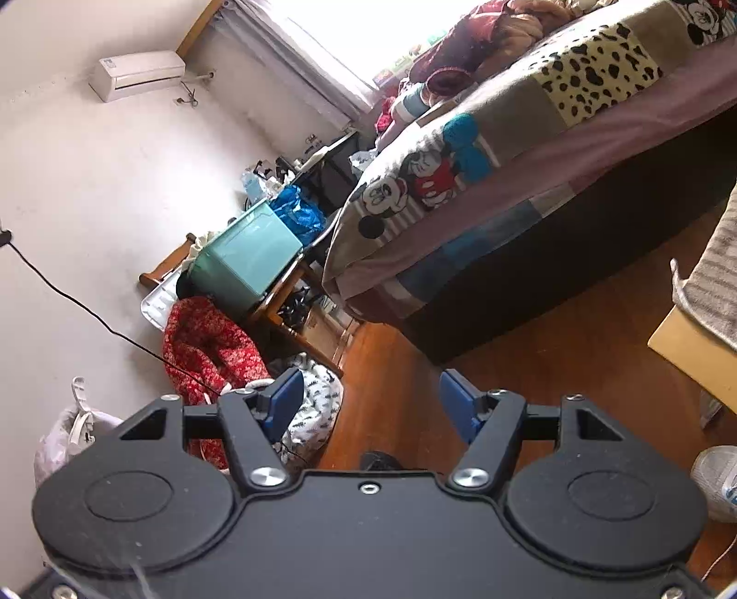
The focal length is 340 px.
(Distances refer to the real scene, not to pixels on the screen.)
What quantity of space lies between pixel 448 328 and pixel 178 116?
2387 millimetres

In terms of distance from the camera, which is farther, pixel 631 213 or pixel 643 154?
pixel 631 213

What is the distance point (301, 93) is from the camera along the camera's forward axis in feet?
7.39

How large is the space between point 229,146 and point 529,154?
2.29m

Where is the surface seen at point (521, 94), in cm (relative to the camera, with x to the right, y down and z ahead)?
(31.0, -41.7, 56.7)

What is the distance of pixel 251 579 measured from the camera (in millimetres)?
31

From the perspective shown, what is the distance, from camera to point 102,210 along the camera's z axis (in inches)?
50.69

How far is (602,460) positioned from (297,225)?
1655 millimetres

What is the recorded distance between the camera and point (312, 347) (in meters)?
1.34

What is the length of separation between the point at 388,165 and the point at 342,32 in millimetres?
2097

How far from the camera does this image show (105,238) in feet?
4.12

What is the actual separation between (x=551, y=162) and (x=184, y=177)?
6.543 feet

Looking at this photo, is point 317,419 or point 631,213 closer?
point 631,213

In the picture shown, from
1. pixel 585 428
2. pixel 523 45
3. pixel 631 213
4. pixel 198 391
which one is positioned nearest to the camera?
pixel 585 428

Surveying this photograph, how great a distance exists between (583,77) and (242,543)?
2.663 feet

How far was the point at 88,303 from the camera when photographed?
1084 mm

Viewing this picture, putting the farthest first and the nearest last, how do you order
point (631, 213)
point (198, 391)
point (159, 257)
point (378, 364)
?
point (159, 257) > point (378, 364) > point (198, 391) > point (631, 213)

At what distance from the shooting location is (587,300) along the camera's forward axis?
71.0 cm

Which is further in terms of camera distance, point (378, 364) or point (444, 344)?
point (378, 364)

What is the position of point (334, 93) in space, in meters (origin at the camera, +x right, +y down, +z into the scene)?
(-0.272, -1.522, 2.238)

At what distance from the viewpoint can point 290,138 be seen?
2550 mm

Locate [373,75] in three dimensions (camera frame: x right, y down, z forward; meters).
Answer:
(0.020, -1.654, 2.175)

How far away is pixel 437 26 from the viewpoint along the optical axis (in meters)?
1.85
